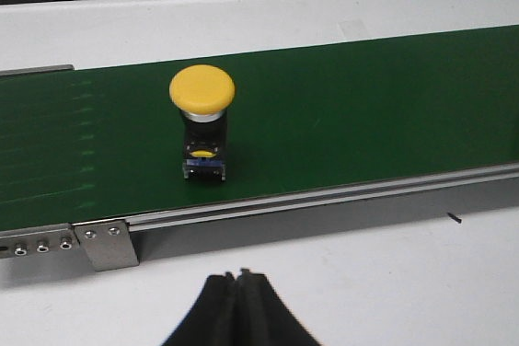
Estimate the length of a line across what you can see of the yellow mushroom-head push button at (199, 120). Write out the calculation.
Actual span: about 7.5 cm
Edges: (197, 175), (203, 64)
Span in pixels = sqrt((203 - 197)^2 + (175 - 64)^2) = 111 px
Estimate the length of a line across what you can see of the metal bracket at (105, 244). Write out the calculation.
Actual span: about 3.4 cm
Edges: (82, 248), (131, 240)
Span in pixels = sqrt((131 - 82)^2 + (248 - 240)^2) = 50 px
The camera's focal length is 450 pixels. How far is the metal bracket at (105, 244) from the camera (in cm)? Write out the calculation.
Distance = focal length * actual span / span in pixels = 450 * 3.4 / 50 = 30.6 cm
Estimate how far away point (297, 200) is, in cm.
32.2
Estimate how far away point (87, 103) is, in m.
0.359
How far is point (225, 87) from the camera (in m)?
0.263
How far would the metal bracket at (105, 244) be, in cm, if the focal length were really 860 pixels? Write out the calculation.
Distance = focal length * actual span / span in pixels = 860 * 3.4 / 50 = 58.5 cm
